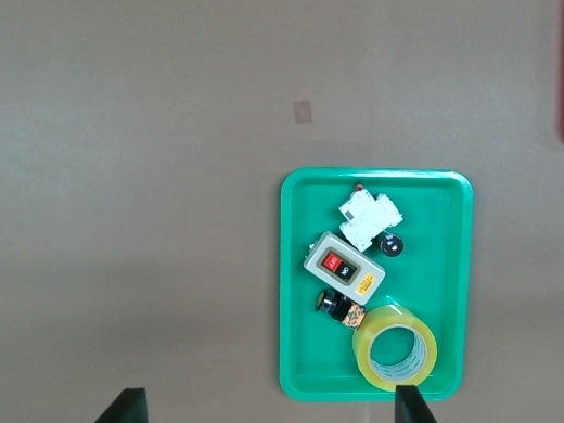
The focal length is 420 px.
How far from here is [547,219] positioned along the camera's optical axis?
0.589m

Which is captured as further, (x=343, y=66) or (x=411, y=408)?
(x=343, y=66)

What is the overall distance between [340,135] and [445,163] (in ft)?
0.506

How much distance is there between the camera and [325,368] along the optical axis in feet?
2.007

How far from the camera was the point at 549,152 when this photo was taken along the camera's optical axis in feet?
1.912

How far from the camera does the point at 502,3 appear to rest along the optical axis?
1.877 feet

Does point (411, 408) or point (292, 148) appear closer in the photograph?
point (411, 408)

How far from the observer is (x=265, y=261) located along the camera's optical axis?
0.605 metres

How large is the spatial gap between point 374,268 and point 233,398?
0.293m

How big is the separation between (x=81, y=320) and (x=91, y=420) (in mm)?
157

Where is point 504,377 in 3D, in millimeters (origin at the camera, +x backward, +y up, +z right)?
(-607, -252, 338)

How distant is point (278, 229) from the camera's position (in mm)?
601

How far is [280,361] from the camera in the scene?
1.915 feet

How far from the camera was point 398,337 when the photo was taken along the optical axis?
23.87 inches

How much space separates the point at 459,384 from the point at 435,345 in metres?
0.084

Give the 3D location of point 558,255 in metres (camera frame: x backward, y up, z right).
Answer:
(-0.592, -0.064, 0.404)

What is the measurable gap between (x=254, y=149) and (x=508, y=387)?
52.1cm

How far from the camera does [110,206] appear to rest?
1.986 ft

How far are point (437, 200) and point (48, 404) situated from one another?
0.651m

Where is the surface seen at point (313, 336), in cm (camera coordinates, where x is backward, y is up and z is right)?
(-60.8, -18.5, 4.7)

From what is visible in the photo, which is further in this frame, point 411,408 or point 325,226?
point 325,226
